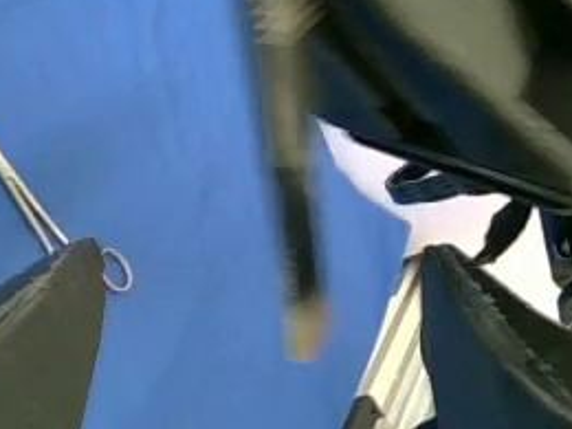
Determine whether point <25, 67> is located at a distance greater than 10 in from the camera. Yes.
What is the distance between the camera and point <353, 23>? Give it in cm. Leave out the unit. 10.9
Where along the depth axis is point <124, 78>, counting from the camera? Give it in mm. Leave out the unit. 597
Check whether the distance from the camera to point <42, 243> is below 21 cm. No.
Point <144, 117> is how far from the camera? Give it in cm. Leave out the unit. 60.1
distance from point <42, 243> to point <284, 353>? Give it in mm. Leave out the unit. 219
